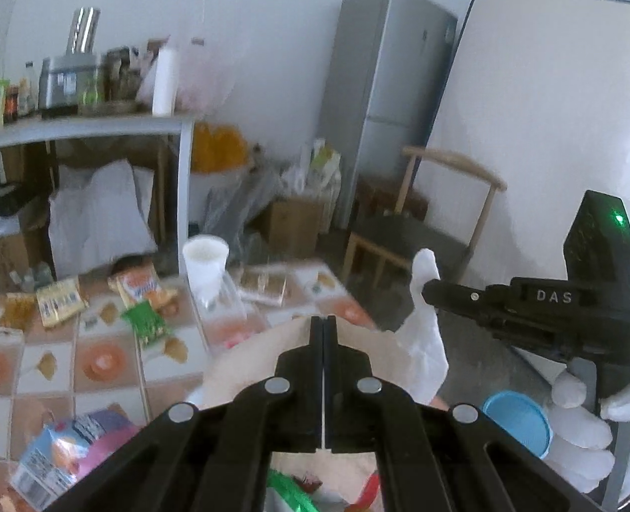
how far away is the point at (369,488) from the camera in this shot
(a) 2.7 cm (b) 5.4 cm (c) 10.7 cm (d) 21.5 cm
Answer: d
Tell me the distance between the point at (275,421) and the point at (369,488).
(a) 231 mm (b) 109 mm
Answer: a
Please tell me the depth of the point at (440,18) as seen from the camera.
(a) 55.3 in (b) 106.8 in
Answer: a
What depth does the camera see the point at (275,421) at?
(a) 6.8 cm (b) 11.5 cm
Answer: a
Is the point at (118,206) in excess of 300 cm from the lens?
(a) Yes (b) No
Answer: b
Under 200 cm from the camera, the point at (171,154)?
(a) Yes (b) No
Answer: a
